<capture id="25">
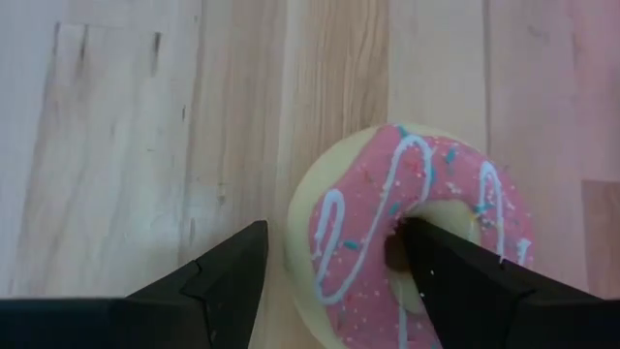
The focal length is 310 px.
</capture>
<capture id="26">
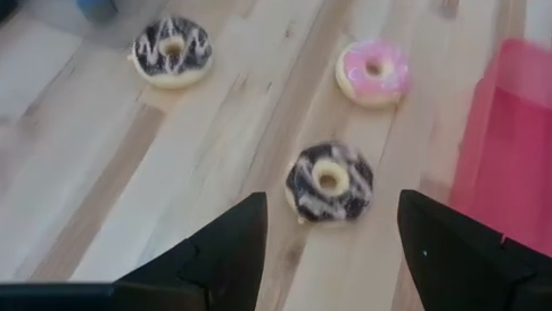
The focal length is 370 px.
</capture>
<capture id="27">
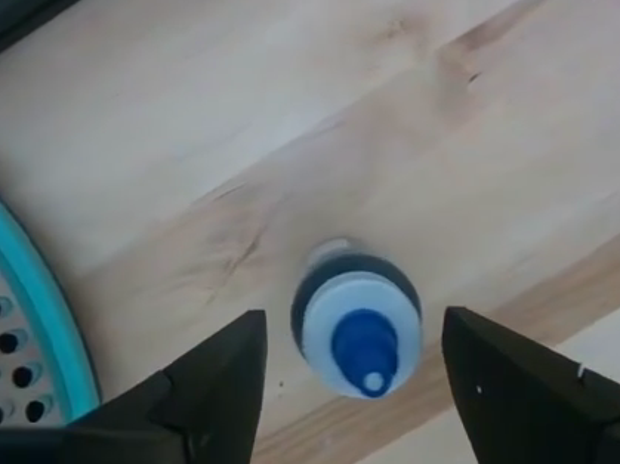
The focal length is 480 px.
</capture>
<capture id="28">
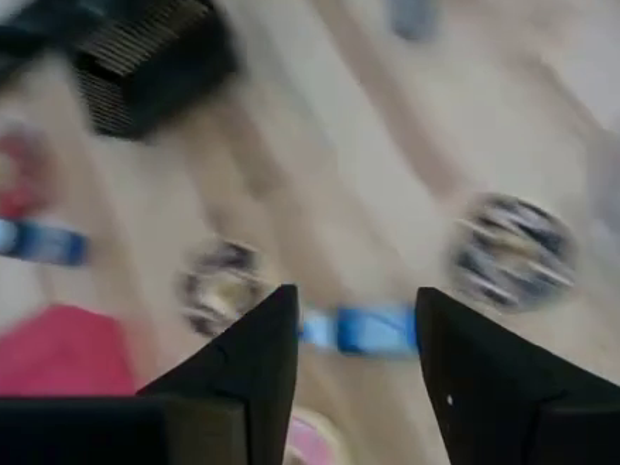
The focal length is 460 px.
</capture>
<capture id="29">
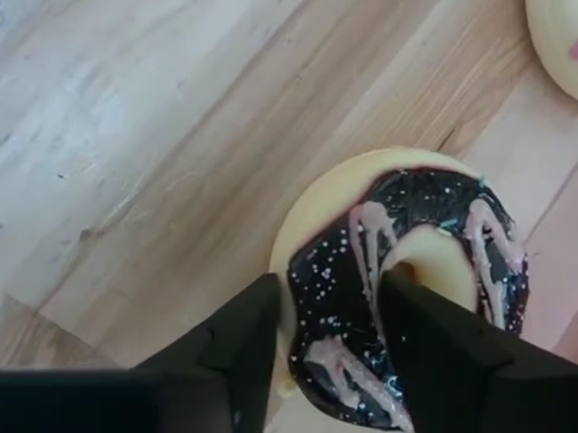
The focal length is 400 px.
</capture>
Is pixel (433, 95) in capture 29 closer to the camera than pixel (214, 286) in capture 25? No
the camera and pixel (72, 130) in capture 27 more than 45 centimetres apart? No
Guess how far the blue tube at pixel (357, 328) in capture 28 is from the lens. 32.6 centimetres
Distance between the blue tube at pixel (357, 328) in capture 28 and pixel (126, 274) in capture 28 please 23.6 centimetres
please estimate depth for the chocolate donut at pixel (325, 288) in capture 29 9.8 centimetres
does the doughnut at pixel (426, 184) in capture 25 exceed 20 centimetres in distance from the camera No
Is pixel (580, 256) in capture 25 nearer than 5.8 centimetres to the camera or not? No
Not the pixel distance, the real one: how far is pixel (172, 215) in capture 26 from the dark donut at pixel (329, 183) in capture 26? 14.6 centimetres
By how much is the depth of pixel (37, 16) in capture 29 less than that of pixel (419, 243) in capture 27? 9.8 centimetres
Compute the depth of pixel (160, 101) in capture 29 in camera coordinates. 11.2 centimetres
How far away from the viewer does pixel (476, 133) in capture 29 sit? 14.4 centimetres
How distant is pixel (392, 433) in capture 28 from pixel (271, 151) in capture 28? 25.1 centimetres
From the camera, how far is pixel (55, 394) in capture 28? 44.2 centimetres
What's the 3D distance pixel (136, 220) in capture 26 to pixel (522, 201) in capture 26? 37.9 centimetres
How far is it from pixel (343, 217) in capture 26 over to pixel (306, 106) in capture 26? 13.3 centimetres
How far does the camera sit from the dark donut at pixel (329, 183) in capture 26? 33.6 centimetres
